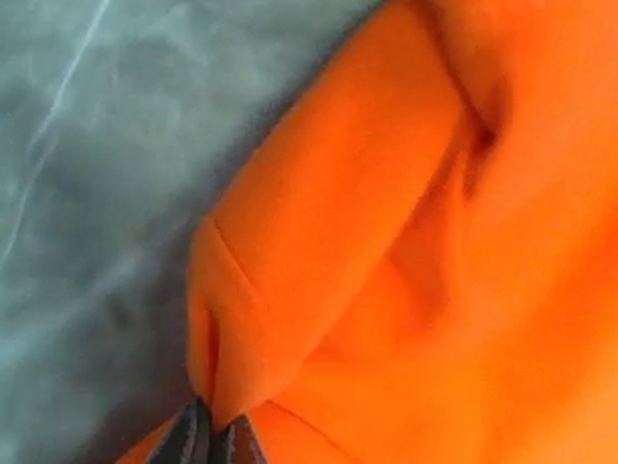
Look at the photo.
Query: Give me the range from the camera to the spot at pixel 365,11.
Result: 15.7 cm
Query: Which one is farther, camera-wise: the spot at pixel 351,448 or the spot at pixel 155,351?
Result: the spot at pixel 351,448
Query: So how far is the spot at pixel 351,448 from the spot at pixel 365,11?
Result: 11.4 cm
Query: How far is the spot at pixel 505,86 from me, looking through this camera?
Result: 16.5 cm
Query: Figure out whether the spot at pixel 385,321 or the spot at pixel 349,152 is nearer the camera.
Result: the spot at pixel 349,152
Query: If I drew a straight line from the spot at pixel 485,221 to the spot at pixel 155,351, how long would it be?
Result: 8.0 cm
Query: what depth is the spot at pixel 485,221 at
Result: 18.5 cm
